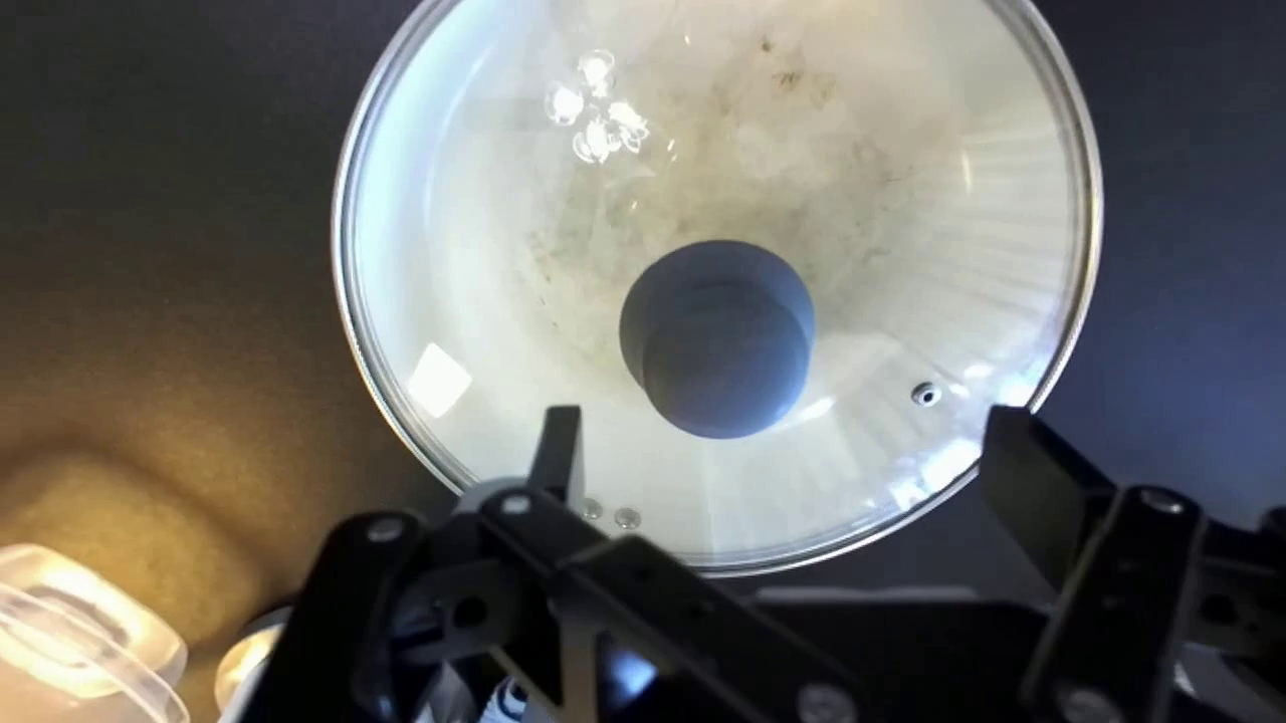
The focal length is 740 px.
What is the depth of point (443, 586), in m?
0.110
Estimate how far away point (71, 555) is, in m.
0.430
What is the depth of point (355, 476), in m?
0.399
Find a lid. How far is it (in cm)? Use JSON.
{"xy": [503, 251], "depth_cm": 33.0}
